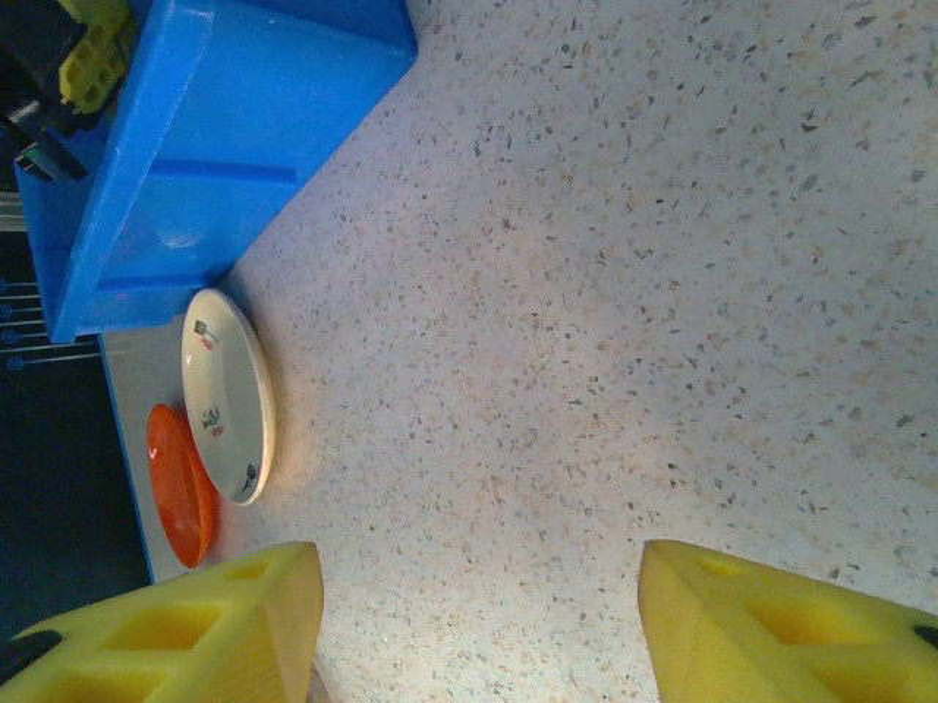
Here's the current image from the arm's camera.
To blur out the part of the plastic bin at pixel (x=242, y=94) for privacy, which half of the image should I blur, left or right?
left

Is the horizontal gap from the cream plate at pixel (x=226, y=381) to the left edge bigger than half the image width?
no

